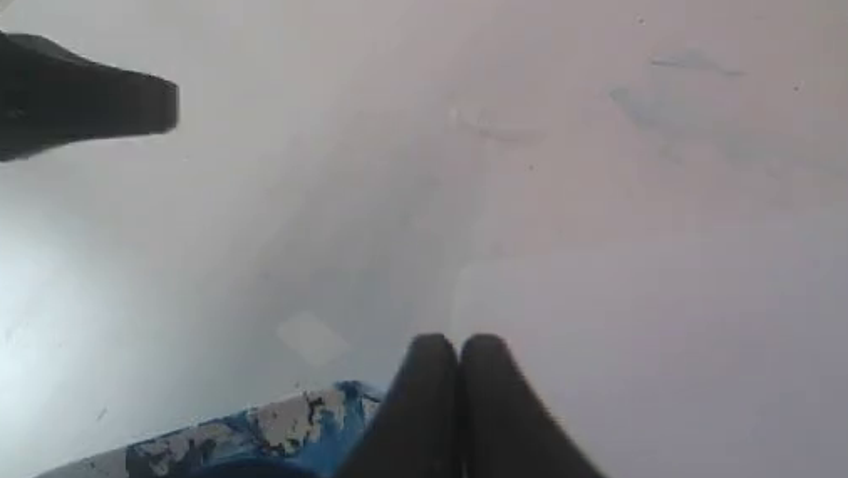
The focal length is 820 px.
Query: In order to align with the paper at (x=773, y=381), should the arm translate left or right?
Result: Right.
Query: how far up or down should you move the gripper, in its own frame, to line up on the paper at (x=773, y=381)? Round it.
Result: 11 cm down.
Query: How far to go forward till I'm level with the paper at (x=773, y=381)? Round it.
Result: About 17 cm.
